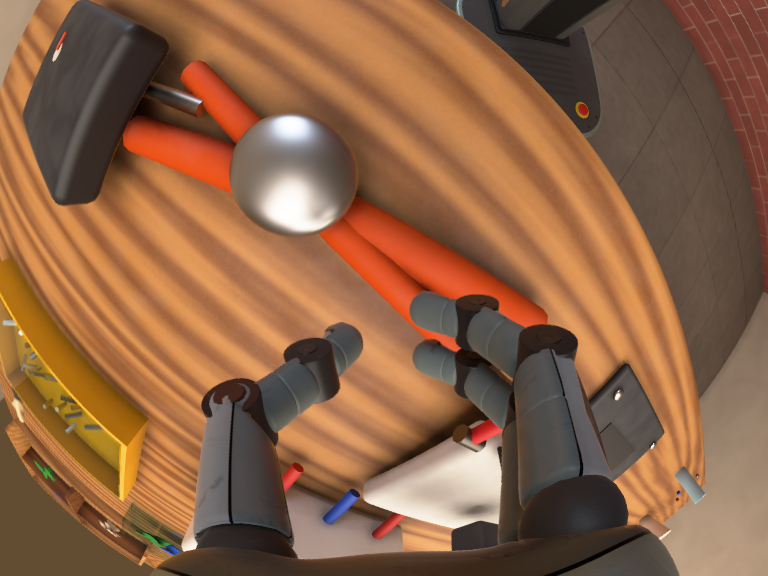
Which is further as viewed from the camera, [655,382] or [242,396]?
[655,382]

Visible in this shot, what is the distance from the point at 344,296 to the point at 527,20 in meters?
0.762

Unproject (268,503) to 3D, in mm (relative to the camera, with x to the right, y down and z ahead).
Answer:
(-24, 44, 47)

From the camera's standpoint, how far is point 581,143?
0.643 ft

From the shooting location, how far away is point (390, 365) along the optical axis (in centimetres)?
26.1

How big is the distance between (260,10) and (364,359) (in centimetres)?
32.4

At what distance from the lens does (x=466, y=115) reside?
192mm

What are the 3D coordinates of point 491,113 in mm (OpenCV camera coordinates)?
(83, -134, 191)

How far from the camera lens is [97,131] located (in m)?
0.126

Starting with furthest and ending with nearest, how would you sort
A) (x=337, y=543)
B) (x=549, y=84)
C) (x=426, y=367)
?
(x=549, y=84), (x=337, y=543), (x=426, y=367)

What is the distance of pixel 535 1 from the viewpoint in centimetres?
35.2

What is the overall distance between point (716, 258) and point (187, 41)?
233.3 cm

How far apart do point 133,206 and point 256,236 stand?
0.471ft

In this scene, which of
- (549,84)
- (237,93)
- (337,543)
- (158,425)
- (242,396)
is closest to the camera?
(242,396)

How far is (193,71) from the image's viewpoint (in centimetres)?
15.2

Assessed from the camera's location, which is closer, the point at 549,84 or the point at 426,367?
the point at 426,367

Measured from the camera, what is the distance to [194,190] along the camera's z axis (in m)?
0.205

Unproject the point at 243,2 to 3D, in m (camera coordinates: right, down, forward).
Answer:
(-0.121, -0.245, 0.149)

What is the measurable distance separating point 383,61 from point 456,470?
1.166ft

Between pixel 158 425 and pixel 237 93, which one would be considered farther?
pixel 158 425

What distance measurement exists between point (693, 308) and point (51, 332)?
2475 mm

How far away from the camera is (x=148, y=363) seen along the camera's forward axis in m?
0.263

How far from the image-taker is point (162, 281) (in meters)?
0.231
